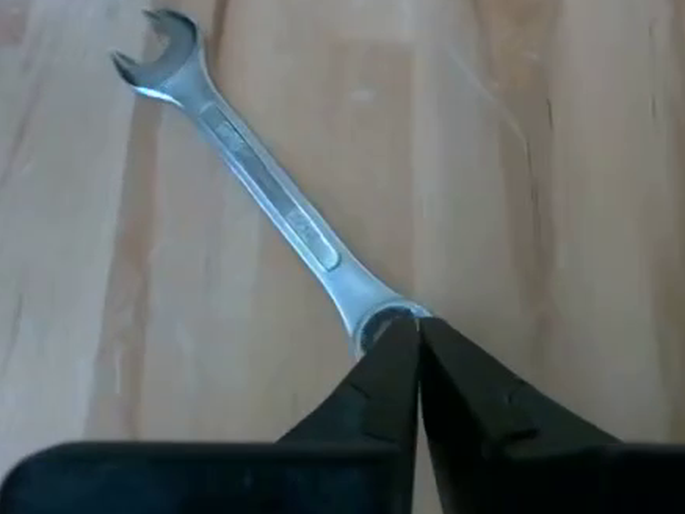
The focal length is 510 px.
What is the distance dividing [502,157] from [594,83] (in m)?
0.035

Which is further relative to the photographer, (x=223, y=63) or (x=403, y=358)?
(x=223, y=63)

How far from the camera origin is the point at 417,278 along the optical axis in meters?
0.135

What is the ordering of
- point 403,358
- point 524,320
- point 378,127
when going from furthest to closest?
1. point 378,127
2. point 524,320
3. point 403,358

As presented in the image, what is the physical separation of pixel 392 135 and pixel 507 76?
3.8 centimetres

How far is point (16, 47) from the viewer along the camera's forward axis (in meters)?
0.178

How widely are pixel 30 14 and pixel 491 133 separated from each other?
6.41 inches

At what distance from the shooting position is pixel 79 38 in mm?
175

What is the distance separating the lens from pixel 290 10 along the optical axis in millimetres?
164

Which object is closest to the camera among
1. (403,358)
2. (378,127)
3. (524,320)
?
(403,358)

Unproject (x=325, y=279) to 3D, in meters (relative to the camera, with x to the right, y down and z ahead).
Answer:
(-0.004, 0.006, 0.139)

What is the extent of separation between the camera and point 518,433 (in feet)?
0.194

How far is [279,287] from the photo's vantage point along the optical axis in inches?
5.57

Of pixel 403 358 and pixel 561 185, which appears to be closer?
pixel 403 358

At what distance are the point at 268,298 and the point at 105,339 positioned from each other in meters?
0.048

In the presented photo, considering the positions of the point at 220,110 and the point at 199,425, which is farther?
the point at 220,110

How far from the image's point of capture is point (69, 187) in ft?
0.528

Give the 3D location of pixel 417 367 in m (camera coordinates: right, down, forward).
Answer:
(0.012, 0.018, 0.081)

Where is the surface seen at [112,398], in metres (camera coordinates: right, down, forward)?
(-0.062, 0.039, 0.142)

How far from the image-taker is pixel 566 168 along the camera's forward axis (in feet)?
0.445

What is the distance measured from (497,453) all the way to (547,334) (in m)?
0.077

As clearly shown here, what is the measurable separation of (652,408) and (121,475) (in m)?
0.124

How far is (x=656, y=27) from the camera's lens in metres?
0.141
